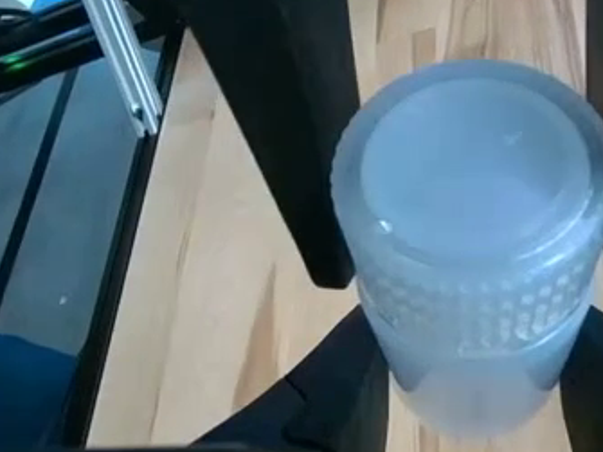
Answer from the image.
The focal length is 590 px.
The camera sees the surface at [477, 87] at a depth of 6.6 centimeters.
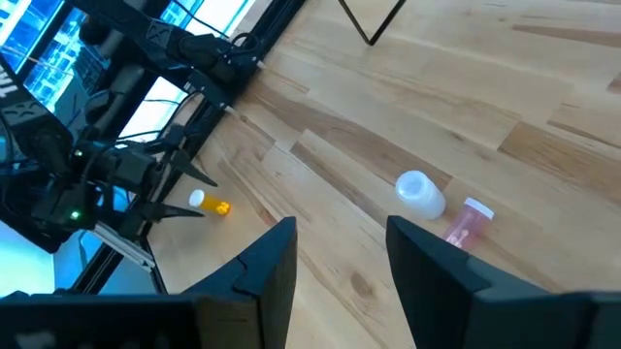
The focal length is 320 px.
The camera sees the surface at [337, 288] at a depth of 35.8 centimeters.
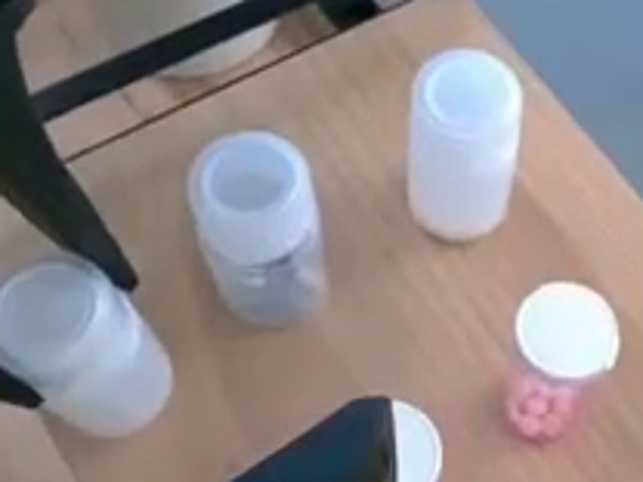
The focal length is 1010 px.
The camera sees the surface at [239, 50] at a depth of 37.6 centimeters.
